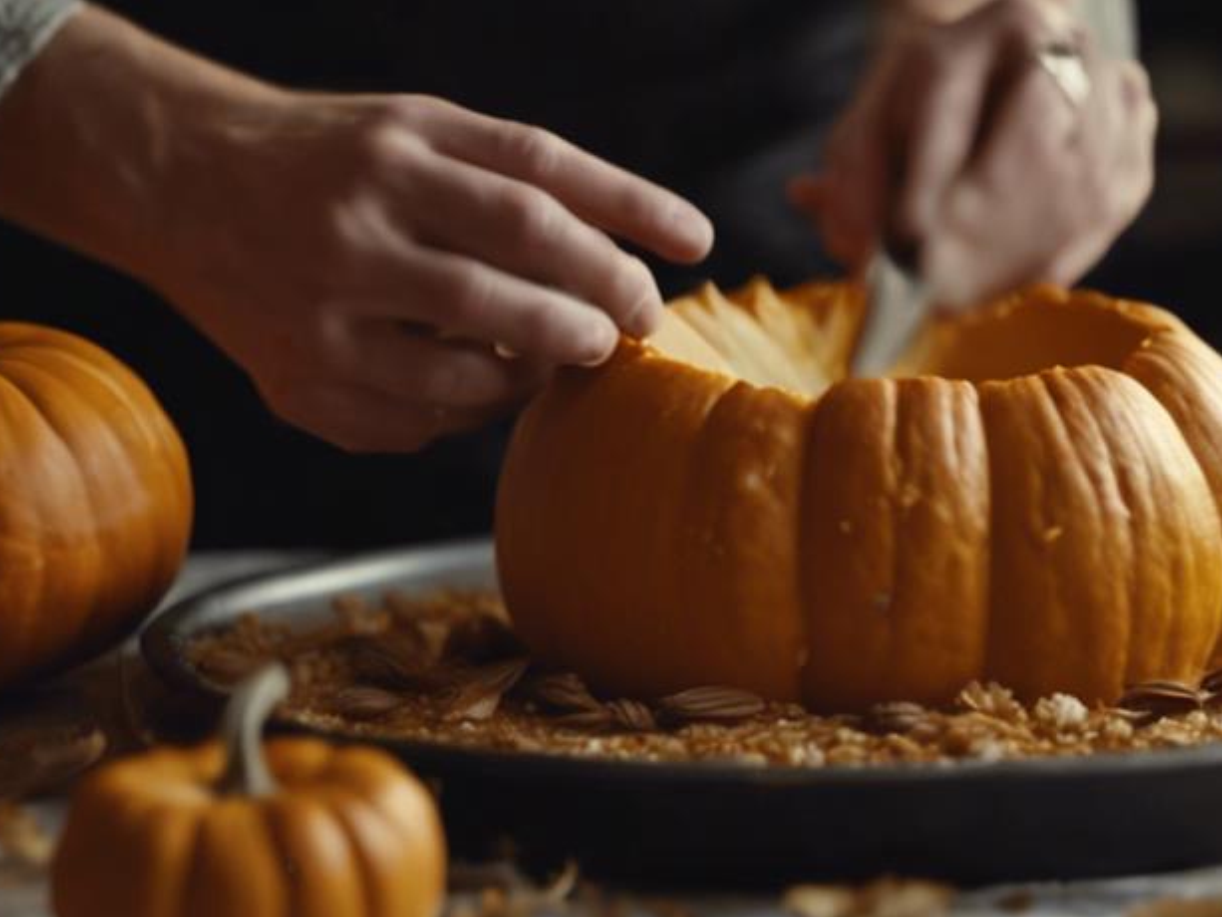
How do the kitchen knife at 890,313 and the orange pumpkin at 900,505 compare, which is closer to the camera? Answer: Going with the orange pumpkin.
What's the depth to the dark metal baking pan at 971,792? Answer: 70.3 cm from the camera.
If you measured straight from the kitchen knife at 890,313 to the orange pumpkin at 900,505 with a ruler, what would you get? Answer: Somewhere around 15.0 cm.
